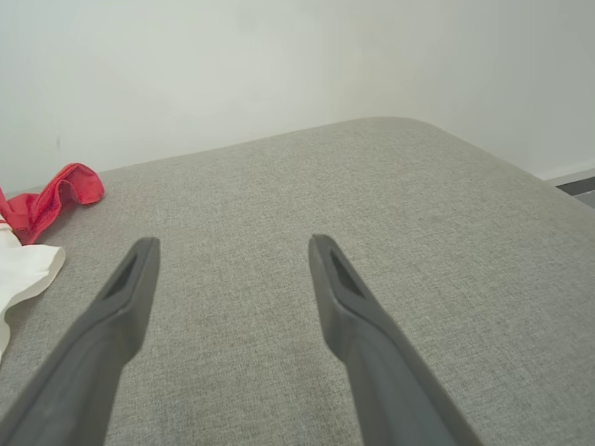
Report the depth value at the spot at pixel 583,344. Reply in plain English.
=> The spot at pixel 583,344 has a depth from the camera of 19.4 cm.
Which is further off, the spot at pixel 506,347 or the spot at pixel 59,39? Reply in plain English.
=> Given the spot at pixel 506,347 and the spot at pixel 59,39, the farther one from the lens is the spot at pixel 59,39.
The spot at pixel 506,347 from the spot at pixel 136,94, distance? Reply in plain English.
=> The actual distance between the spot at pixel 506,347 and the spot at pixel 136,94 is close to 52.1 cm.
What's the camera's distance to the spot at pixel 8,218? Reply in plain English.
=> Seen from the camera, the spot at pixel 8,218 lies at a depth of 24.6 cm.
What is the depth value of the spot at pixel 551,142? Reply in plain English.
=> The range from the camera to the spot at pixel 551,142 is 77.6 cm.
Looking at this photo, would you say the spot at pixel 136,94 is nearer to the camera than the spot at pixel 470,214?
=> no
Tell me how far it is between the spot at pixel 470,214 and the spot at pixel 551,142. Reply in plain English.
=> The distance of the spot at pixel 470,214 from the spot at pixel 551,142 is about 62.7 cm.
